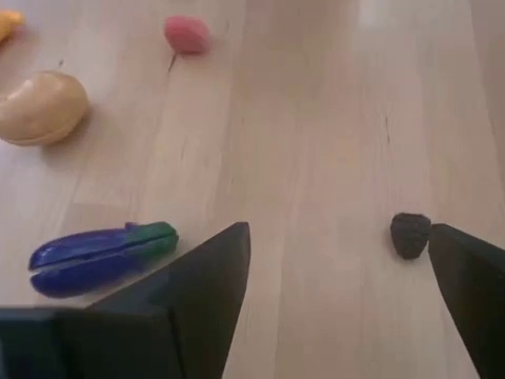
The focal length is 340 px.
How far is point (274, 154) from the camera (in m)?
0.236
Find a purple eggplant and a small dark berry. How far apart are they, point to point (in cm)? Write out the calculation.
Purple eggplant: pixel (100, 256), depth ≈ 18.2 cm
Small dark berry: pixel (410, 236), depth ≈ 20.0 cm
Difference in the image plane ≈ 17.2 cm
Depth difference = 20.0 - 18.2 = 1.8 cm
Total distance = sqrt(difference in the image plane^2 + depth difference^2) = sqrt(17.2^2 + 1.8^2) = 17.3 cm
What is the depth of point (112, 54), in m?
0.269
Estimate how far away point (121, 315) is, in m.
0.052
